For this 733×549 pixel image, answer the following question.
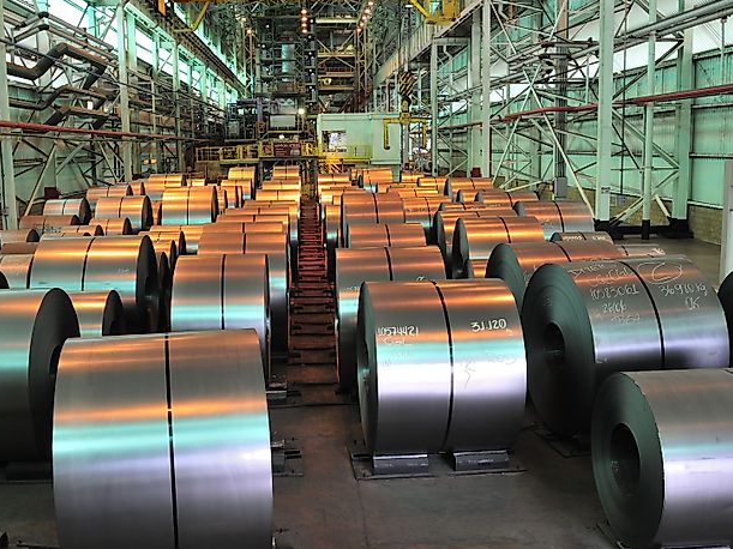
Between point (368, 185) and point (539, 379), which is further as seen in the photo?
point (368, 185)

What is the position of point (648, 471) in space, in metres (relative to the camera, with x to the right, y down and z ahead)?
(1.55, 1.09, 4.01)

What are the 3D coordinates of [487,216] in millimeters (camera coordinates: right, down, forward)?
(1786, -863, 10597)

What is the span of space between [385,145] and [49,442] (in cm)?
3133

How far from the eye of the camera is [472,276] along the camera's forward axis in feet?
29.6

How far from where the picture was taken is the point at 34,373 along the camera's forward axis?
5.06 metres

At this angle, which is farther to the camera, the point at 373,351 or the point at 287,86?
the point at 287,86

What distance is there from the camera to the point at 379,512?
471 centimetres

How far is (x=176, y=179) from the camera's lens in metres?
22.0

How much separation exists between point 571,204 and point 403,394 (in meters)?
7.54

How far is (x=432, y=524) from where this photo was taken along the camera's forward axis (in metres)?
4.57

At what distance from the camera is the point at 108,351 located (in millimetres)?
3893

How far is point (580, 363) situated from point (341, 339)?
2.24 meters

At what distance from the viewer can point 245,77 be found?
6193cm

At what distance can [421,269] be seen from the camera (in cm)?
711

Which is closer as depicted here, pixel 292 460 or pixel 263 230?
pixel 292 460

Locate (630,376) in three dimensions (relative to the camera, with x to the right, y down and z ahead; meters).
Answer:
(1.58, 0.61, 4.36)

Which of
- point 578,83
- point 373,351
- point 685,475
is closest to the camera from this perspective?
point 685,475

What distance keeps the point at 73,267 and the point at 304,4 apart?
52.0 meters

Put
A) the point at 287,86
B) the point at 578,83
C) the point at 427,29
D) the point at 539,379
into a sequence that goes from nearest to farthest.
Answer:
1. the point at 539,379
2. the point at 578,83
3. the point at 427,29
4. the point at 287,86

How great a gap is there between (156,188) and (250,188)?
2.78 m

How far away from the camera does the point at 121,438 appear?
356 centimetres

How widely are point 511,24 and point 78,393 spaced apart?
23.2 m
